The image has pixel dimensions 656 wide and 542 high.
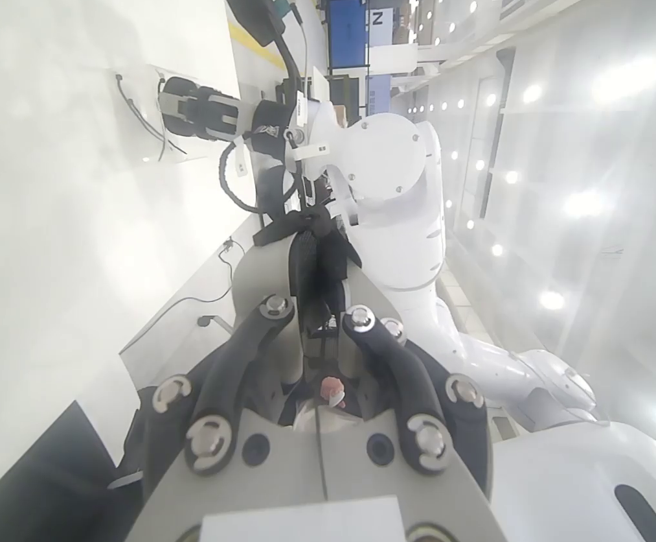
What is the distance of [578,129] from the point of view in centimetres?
401.3

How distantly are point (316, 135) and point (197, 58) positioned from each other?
0.981 ft

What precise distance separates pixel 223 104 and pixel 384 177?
16.7 centimetres

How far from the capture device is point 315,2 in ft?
13.910

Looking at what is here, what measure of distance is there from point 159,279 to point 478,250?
21.464 ft

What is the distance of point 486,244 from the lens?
5785 millimetres

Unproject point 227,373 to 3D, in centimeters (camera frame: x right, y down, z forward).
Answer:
(-2.6, 2.6, 7.8)

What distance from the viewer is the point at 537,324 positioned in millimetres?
4994

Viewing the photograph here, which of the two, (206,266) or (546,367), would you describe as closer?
(546,367)

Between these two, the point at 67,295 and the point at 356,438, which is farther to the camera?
the point at 67,295

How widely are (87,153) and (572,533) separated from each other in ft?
1.907

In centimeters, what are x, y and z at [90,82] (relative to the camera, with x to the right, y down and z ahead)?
(-21.2, -17.0, 24.0)

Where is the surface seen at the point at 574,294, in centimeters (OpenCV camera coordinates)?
(371.0, 30.5, 445.1)

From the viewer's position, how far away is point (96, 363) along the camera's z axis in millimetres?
271

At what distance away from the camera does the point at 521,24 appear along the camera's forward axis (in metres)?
4.272

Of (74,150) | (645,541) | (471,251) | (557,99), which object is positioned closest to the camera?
(74,150)

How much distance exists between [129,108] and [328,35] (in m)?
6.190

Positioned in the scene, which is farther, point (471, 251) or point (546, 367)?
point (471, 251)

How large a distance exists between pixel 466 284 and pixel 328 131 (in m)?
6.444

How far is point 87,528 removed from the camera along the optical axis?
531 mm

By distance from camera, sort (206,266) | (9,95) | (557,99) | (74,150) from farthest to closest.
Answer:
(557,99)
(206,266)
(74,150)
(9,95)

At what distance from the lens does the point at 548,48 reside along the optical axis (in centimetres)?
413.7

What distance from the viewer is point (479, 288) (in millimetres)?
5812
